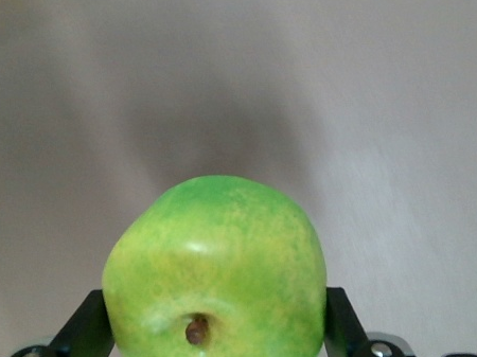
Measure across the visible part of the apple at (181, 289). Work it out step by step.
Real size ≈ 7.1 cm
Opposite edges: (103, 289), (324, 289)
Apparent size = 324 - 103 = 221 px
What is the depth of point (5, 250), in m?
0.310
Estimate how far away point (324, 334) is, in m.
0.140
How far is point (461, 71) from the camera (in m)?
0.269
